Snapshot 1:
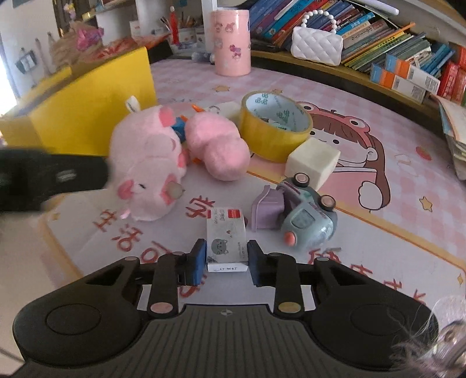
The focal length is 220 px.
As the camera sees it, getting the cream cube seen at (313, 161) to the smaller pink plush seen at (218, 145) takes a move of 9.4 cm to the left, 1.2 cm up and 0.7 cm back.
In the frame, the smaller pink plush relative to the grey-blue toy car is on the left.
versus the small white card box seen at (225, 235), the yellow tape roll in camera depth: farther
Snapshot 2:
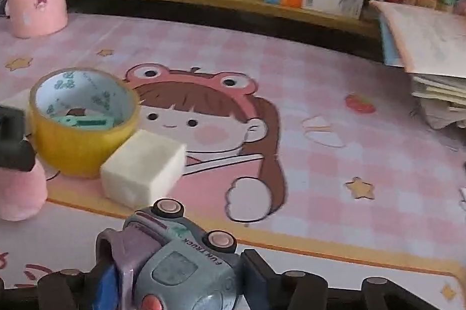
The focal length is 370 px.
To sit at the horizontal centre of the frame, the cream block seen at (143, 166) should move right.
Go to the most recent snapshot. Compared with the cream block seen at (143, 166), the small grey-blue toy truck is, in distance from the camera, closer.
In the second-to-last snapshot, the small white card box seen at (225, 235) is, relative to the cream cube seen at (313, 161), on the left.
